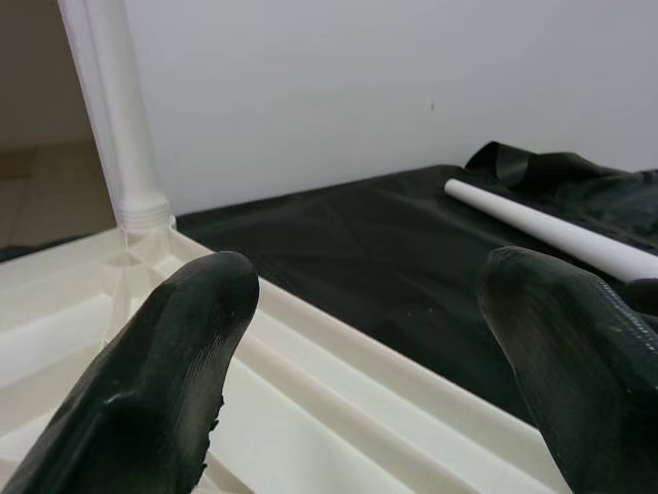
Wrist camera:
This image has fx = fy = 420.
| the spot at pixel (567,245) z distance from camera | 47 cm. |
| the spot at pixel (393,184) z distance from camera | 66 cm. |
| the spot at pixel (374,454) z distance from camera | 22 cm. |
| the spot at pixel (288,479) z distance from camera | 21 cm. |
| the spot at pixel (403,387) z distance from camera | 25 cm. |
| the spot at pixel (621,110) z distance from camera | 82 cm. |
